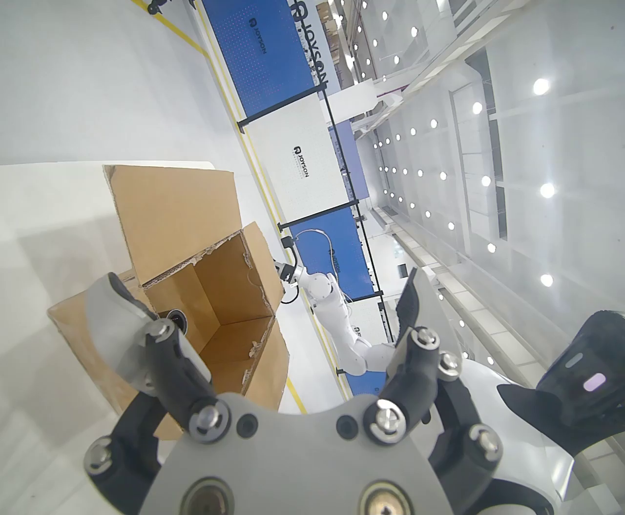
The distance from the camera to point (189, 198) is 0.32 m.
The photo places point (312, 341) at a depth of 3.40 m.
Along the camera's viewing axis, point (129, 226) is 0.22 m out.
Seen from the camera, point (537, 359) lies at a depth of 4.24 m.
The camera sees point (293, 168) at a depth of 2.95 m.
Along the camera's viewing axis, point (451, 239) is 6.46 m out.
